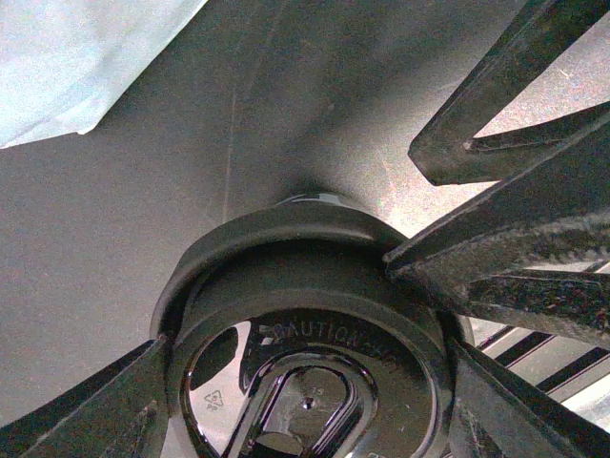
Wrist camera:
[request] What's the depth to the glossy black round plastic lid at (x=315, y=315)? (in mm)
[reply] 85 mm
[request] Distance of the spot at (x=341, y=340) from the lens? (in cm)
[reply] 8.7 cm
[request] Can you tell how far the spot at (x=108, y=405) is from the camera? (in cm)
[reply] 6.4 cm
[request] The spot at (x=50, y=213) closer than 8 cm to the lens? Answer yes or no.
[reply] No
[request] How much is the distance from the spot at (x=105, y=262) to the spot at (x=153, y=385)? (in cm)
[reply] 14.5 cm
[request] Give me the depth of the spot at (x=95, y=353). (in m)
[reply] 0.227 m
